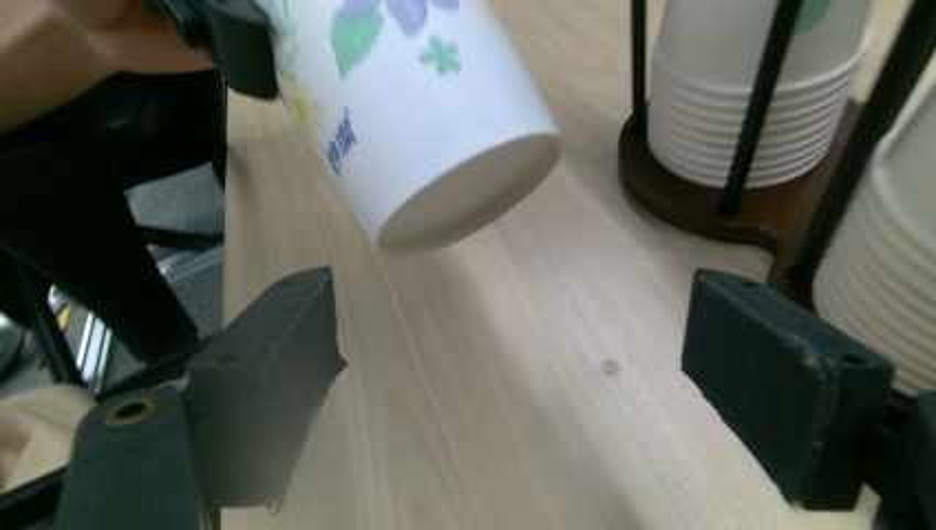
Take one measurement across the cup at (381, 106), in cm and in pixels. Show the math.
True size: about 4.9 cm
Opposite edges: (316, 146), (503, 34)
Size in pixels = sqrt((503 - 316)^2 + (146 - 34)^2) = 218 px
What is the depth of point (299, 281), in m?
0.091
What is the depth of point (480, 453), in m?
0.166
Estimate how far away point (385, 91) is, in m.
0.097
